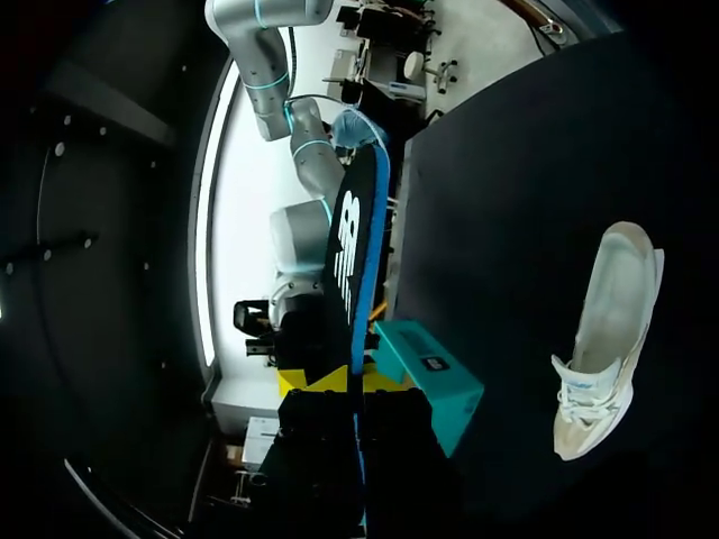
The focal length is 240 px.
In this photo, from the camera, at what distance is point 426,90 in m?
2.162

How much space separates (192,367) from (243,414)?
1.033 m

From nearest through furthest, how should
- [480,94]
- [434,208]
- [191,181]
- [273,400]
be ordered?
1. [480,94]
2. [434,208]
3. [191,181]
4. [273,400]

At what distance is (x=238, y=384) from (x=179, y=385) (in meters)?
1.049

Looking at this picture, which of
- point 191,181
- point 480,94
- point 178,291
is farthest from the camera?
point 178,291

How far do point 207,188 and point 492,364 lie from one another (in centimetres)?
327.1

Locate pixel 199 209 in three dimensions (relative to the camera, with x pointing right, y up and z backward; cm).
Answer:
(-195.4, 81.8, -238.4)

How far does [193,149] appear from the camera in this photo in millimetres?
2201

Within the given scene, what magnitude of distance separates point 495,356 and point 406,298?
0.466 metres

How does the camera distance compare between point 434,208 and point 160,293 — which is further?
point 160,293

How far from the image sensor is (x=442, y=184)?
0.613 meters

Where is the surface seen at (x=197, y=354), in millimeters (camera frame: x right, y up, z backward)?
(-2309, -1133, -2718)

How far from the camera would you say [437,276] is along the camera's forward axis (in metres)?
0.629

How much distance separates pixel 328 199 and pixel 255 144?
121.75 inches

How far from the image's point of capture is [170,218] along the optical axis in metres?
2.301

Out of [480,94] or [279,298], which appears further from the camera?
[480,94]

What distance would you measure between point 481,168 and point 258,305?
2.347 metres

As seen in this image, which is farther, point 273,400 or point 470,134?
point 273,400

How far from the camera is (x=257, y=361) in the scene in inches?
129.73

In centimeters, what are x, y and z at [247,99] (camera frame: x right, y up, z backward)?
(-158.1, 253.6, -244.4)

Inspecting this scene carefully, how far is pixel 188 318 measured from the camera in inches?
102.76

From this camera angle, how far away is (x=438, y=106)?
76.54 inches

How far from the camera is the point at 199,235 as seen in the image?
2.468 m
